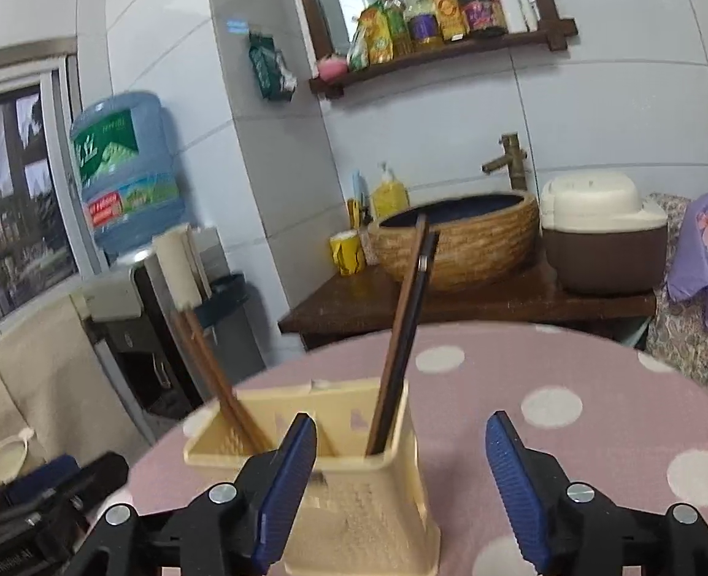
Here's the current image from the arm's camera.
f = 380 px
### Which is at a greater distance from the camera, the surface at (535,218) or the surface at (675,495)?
the surface at (535,218)

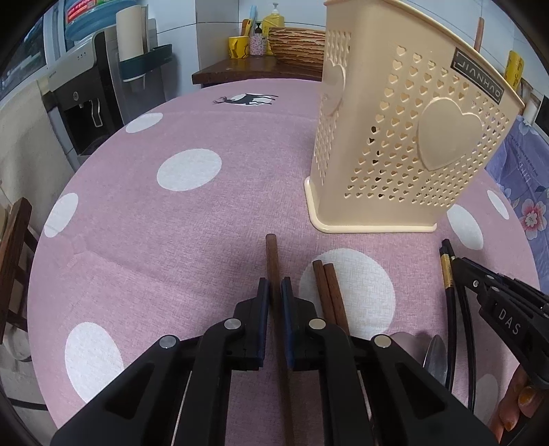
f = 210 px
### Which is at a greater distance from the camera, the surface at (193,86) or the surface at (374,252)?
the surface at (193,86)

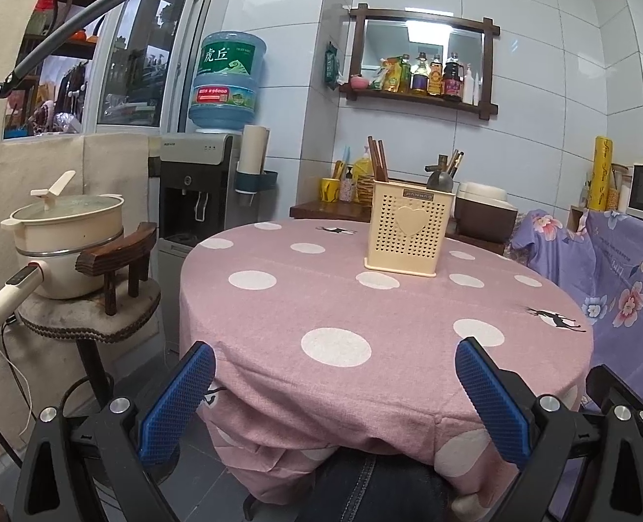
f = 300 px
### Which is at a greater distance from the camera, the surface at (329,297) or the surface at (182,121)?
the surface at (182,121)

